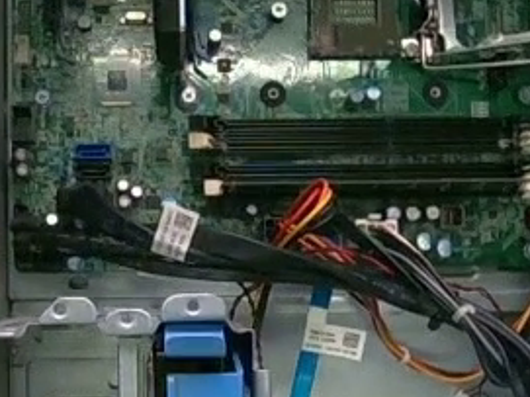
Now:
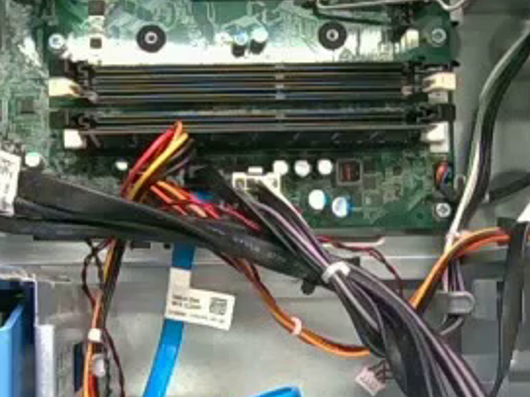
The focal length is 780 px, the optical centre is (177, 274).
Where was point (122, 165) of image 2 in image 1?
[251, 209]
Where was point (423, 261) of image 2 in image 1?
[516, 295]
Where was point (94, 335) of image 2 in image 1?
hidden
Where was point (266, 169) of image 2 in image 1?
[383, 214]
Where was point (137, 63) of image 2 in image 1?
[263, 117]
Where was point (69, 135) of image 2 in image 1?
[209, 185]
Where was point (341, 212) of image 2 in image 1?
[445, 252]
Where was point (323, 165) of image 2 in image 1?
[431, 211]
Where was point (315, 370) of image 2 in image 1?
[415, 393]
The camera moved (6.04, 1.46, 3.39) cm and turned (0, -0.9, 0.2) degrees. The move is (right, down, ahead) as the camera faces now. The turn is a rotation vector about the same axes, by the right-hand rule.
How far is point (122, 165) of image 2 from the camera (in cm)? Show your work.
Same point in image 1: (251, 209)
Lens distortion: small
With the camera's turn undone = (251, 209) rotated by (0, 0.9, -0.2) degrees = (263, 209)
Disparity in x = 263 - 122 = 141 px
Pixels from centre = 263 - 177 = 86 px
Depth = (focal length * move right - pixels from centre * move ahead) / disparity = (780 * 6.04 - 86 * 3.39) / 141 = (4711.2 - 291.54) / 141 = 4419.66 / 141 = 31.3 cm
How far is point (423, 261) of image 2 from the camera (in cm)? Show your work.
Same point in image 1: (516, 295)
Lens distortion: small
With the camera's turn undone = (516, 295) rotated by (0, 0.9, -0.2) degrees = (531, 294)
Disparity in x = 531 - 423 = 108 px
Pixels from centre = 531 - 177 = 354 px
Depth = (focal length * move right - pixels from centre * move ahead) / disparity = (780 * 6.04 - 354 * 3.39) / 108 = (4711.2 - 1200.06) / 108 = 3511.14 / 108 = 32.5 cm
